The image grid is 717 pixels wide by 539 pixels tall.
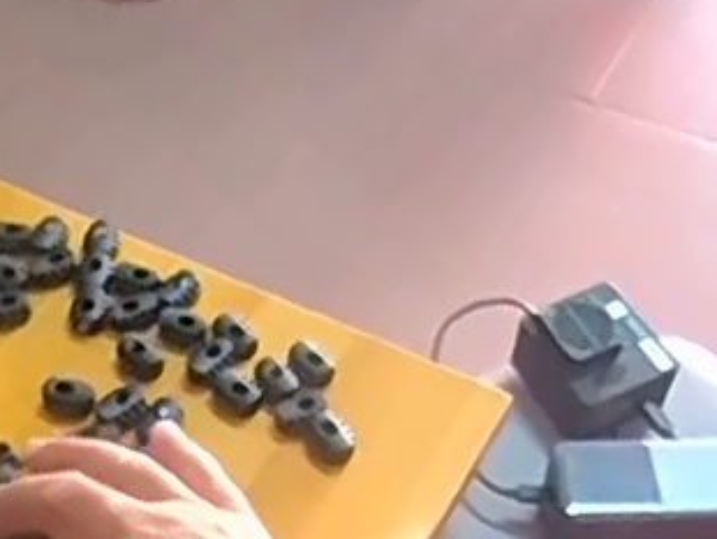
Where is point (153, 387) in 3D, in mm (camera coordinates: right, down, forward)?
(-87, 50, 552)

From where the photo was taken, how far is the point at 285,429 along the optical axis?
53.6 cm

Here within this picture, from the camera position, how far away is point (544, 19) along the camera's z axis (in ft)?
6.17

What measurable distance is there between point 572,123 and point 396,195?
0.21m

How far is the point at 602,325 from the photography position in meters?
0.80

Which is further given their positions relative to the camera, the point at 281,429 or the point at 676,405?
the point at 676,405

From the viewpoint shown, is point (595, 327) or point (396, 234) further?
point (396, 234)

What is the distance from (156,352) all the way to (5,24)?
3.422 feet

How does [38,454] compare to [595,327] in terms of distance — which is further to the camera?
[595,327]

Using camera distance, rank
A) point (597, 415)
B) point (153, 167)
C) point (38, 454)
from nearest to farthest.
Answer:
point (38, 454) < point (597, 415) < point (153, 167)

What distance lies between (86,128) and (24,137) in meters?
0.07

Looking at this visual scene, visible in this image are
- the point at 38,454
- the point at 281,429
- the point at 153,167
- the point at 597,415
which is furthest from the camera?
the point at 153,167

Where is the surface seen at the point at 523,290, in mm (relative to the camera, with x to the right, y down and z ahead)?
(187, 24, 1475)

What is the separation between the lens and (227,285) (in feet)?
1.93

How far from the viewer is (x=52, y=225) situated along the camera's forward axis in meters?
0.61

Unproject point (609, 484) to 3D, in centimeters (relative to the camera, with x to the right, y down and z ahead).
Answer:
(14.1, 12.1, 72.8)

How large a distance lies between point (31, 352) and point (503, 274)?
0.96 metres

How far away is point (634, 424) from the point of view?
79.5 cm

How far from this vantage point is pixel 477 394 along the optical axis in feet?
1.85

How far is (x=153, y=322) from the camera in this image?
57.2cm

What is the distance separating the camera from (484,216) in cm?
146.9

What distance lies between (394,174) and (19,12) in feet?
1.55

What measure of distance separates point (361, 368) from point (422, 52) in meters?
0.92
